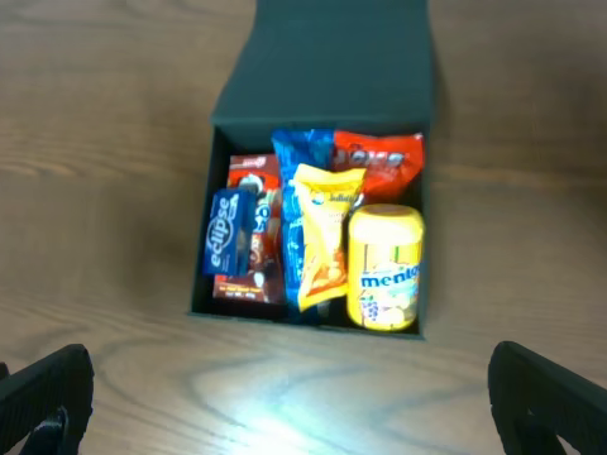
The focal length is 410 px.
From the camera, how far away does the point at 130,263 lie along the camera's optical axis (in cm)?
45.9

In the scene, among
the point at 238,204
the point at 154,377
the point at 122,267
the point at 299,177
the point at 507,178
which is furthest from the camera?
the point at 122,267

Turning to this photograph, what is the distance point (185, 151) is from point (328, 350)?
0.276 meters

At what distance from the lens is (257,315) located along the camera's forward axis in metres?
0.377

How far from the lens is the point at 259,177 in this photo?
0.386 metres

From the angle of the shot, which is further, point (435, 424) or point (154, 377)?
point (154, 377)

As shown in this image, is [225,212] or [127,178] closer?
[225,212]

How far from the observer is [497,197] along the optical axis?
1.302 feet

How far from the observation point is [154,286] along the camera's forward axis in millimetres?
447

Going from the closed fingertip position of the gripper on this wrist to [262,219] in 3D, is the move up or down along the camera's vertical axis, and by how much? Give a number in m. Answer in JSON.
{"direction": "up", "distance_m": 0.042}

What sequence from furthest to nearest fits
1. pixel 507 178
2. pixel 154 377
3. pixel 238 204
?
pixel 154 377, pixel 507 178, pixel 238 204

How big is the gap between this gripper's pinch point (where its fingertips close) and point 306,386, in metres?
0.322

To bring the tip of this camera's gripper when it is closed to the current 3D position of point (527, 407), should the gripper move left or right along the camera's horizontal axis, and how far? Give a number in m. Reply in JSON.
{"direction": "right", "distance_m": 0.048}

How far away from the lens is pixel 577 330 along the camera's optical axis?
1.183 feet

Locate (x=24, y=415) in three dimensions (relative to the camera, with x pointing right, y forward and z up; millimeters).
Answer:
(-51, 73, -35)

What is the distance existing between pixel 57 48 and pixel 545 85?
23.96 inches

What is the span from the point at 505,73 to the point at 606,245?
18.9 centimetres

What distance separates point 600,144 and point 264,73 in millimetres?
327

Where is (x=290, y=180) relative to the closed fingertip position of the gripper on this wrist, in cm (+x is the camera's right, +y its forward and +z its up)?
(-0.8, 26.9, 7.6)

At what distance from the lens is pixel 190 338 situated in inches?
16.82

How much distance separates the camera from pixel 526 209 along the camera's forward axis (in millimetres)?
389

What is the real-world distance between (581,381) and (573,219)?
365 mm

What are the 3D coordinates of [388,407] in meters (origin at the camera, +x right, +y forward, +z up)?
(0.077, 0.377, -0.164)

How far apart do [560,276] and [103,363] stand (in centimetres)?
46.6

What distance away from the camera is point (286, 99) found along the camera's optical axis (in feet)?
1.280

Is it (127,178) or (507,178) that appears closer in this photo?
(507,178)

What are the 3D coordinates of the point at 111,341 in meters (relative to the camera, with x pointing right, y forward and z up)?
(-0.213, 0.444, -0.127)
